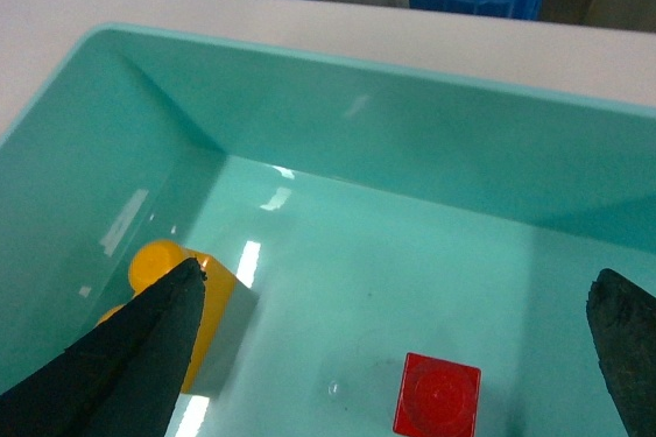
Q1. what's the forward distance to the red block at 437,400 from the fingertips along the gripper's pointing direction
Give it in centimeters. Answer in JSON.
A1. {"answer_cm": 2.9}

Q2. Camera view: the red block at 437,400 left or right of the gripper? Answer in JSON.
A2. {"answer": "right"}

